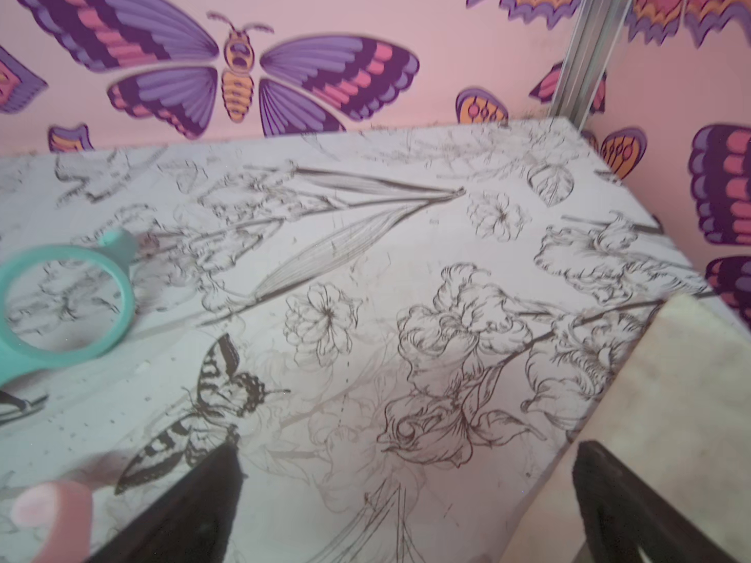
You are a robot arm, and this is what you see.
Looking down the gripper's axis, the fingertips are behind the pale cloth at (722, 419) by 3 in.
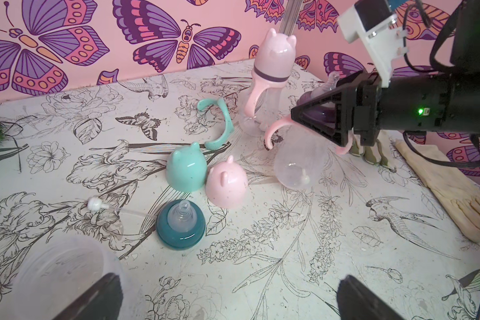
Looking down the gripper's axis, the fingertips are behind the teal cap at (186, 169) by 9 in.
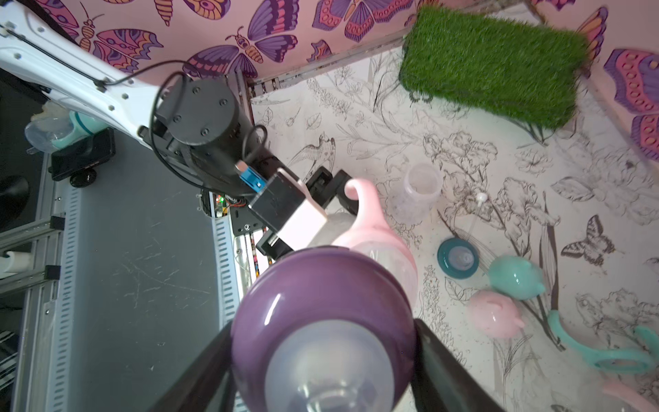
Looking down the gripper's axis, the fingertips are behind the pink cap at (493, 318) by 7 in.
